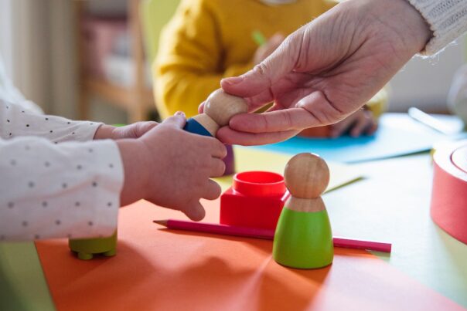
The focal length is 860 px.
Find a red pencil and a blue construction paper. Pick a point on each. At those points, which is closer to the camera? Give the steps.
Red pencil: pixel (264, 233), depth ≈ 56.2 cm
Blue construction paper: pixel (367, 147), depth ≈ 85.6 cm
Comparison: 56.2 < 85.6
Closer: red pencil
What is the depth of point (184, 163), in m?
0.522
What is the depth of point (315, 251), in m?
0.523
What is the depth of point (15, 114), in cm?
57.8
